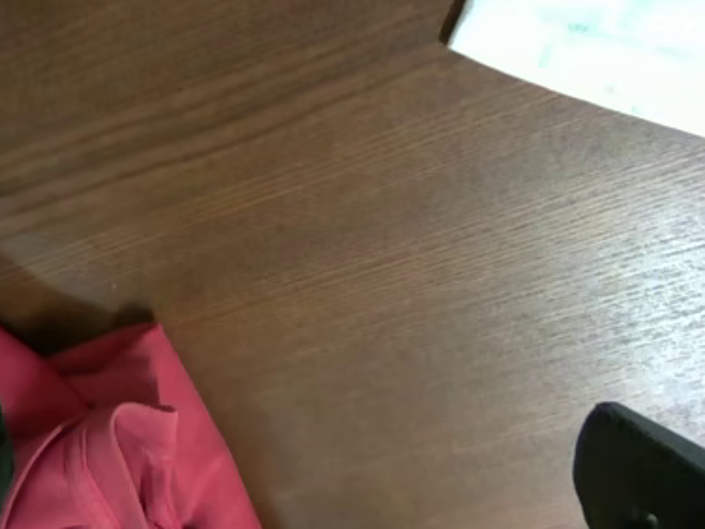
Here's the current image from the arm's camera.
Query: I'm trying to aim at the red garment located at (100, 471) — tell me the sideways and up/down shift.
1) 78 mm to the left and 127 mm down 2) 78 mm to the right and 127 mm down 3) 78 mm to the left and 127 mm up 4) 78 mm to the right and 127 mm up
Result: 1
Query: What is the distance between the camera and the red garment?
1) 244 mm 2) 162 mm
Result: 1
